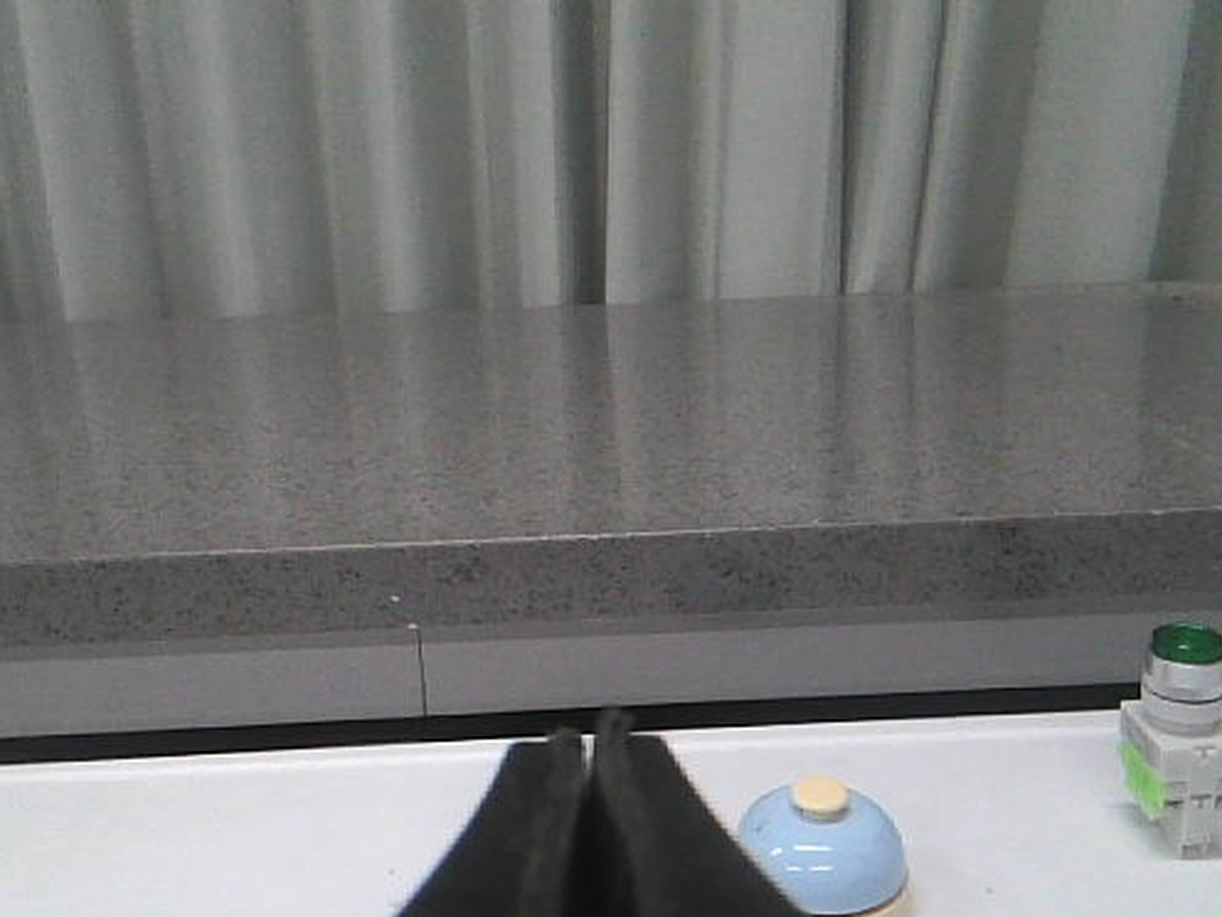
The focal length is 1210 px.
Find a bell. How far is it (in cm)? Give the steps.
Location: (824, 861)
Edge pixels: (771, 789), (891, 909)
Size in pixels = √((891 - 771)² + (909 - 789)²) = 170 px
Real size ≈ 5.6 cm
Distance = focal length × real size / size in pixels = 1210 × 5.6 / 170 = 39.9 cm
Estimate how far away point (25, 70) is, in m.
1.035
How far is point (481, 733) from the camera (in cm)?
56.0
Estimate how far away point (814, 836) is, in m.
0.411
